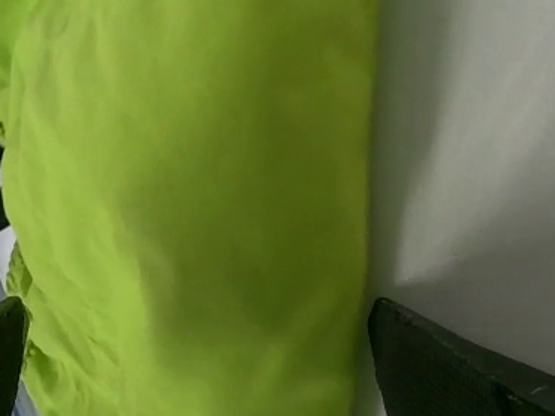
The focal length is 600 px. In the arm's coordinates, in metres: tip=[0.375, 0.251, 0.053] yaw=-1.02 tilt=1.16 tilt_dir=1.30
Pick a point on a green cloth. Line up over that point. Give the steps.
Green cloth: pixel (195, 217)
Going straight down, the gripper lands at: (202, 302)
Gap right in the picture ≈ 0.003 m
Gap up in the picture ≈ 0.022 m
Picture right, in the arm's axes = (cos(yaw), sin(yaw)) = (cos(-1.02), sin(-1.02)) = (0.523, -0.852)
Picture up, in the arm's axes = (-sin(yaw), cos(yaw)) = (0.852, 0.523)
Move = gap right × picture right + gap up × picture up = 0.003 × (0.523, -0.852) + 0.022 × (0.852, 0.523) = (0.020, 0.009) m
Goal = tip + move = (0.375, 0.251) + (0.020, 0.009) = (0.395, 0.260) m
Distance to move = √(0.020² + 0.009²) = 0.022 m
Already lined up (within 0.02 m)? 0.022 ≥ 0.02, so no
